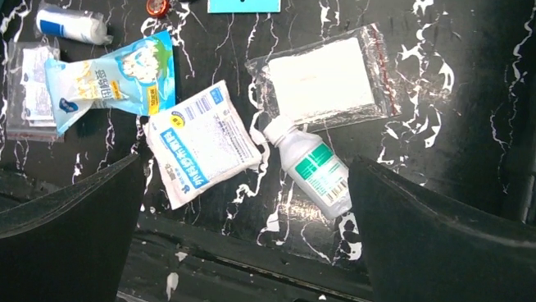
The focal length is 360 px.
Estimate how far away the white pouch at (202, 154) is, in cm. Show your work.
Real size ≈ 9.1 cm
Edge pixels: (178, 104), (217, 183)
Size in the image = √((217 − 178)² + (183 − 104)²) = 88 px
Depth = focal length × real size / size in the image = 360 × 9.1 / 88 = 37.2 cm
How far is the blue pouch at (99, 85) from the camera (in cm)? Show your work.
Real size ≈ 14.1 cm
Edge pixels: (50, 97), (174, 69)
Size in the image = √((174 − 50)² + (97 − 69)²) = 127 px
Depth = focal length × real size / size in the image = 360 × 14.1 / 127 = 40.0 cm
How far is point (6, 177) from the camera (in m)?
0.45
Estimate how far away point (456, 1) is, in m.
0.32
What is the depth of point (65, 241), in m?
0.09
